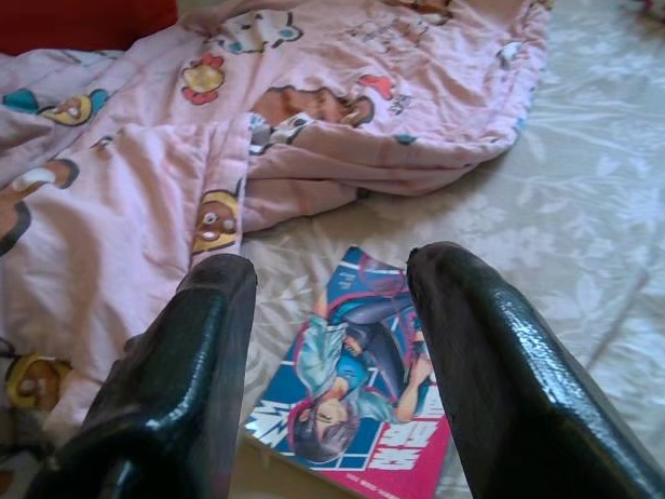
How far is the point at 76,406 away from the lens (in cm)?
34.3

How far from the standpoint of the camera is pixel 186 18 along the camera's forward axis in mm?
891

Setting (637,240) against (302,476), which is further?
(637,240)

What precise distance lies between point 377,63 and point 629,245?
471 millimetres

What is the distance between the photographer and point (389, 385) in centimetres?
35.9

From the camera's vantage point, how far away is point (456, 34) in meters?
0.804

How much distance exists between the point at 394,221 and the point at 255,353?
8.68 inches

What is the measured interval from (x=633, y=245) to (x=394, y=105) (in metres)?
0.354

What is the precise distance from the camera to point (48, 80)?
57.9 cm

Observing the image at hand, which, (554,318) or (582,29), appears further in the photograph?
(582,29)

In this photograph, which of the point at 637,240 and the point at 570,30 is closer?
the point at 637,240

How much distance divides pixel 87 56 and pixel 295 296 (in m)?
0.554

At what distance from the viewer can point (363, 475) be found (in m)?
0.314

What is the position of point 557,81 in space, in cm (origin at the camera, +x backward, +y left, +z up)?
(-72.2, -37.9, 28.3)

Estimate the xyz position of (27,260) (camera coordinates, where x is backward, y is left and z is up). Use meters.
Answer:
(-0.380, 0.272, -0.010)

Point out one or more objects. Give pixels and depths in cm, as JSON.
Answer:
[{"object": "comic book", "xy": [357, 405], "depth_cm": 34.8}]

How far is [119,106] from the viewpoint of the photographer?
1.982ft

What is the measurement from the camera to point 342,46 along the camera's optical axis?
758 mm
